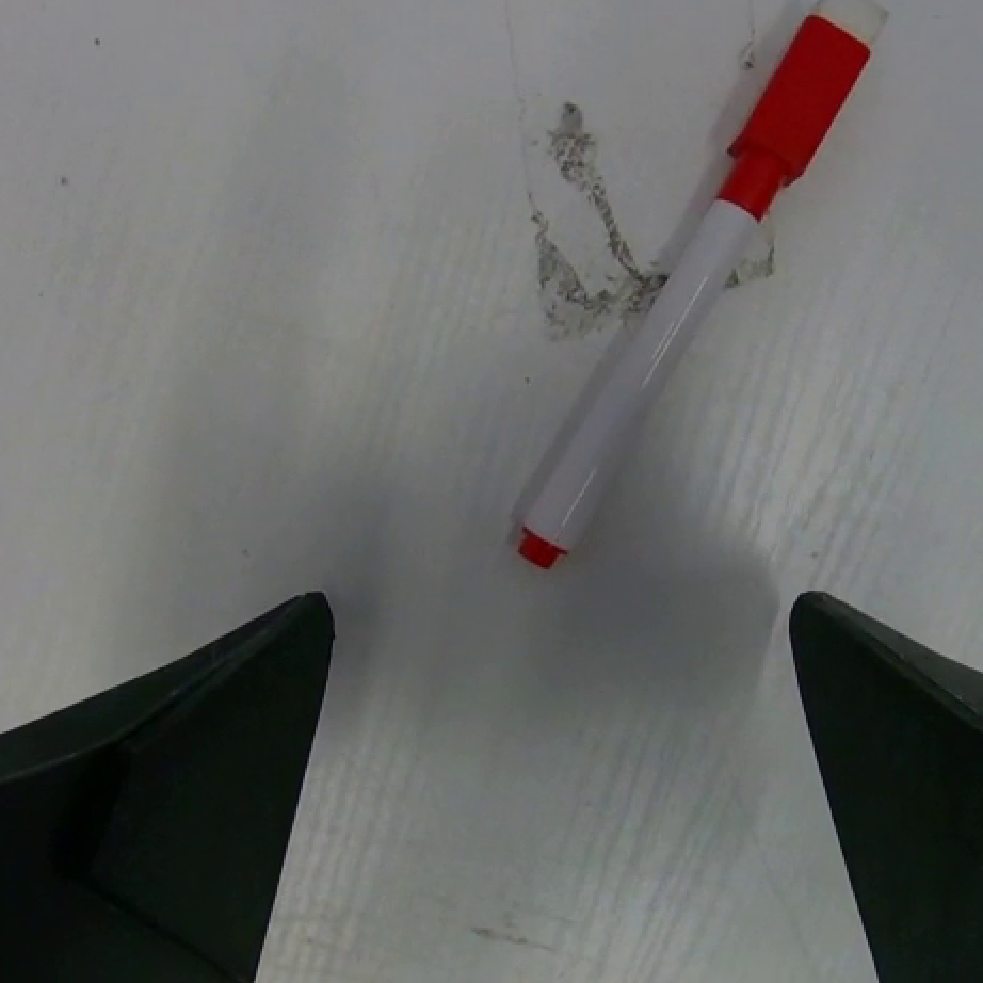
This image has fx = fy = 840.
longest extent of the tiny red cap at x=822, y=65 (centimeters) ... 3
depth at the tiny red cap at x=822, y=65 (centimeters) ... 14
